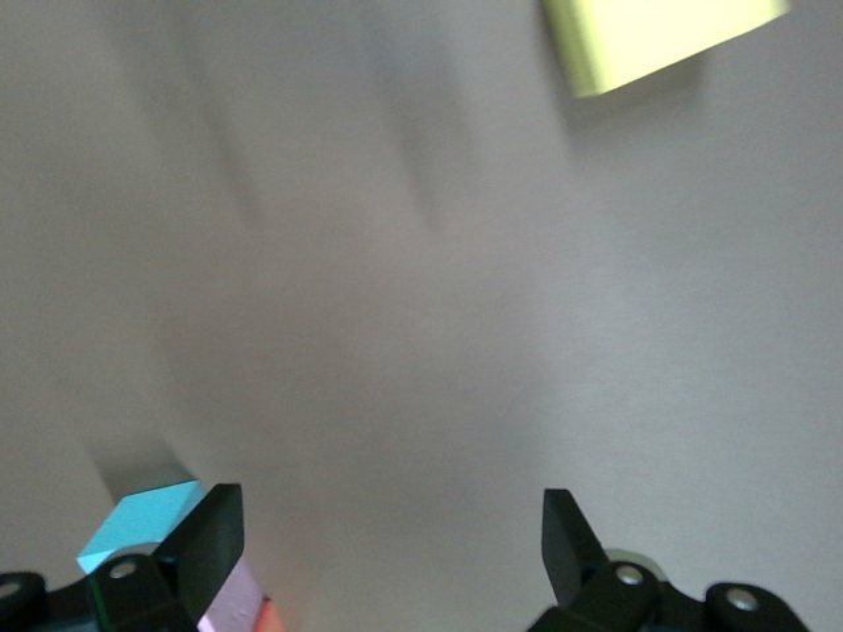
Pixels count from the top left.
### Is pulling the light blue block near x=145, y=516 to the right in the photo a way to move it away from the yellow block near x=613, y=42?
no

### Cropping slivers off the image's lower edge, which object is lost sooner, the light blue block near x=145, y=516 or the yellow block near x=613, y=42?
the light blue block

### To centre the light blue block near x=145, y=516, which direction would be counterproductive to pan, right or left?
right

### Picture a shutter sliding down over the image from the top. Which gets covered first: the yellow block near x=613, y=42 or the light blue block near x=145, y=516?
the yellow block

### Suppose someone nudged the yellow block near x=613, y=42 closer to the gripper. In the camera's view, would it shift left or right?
left

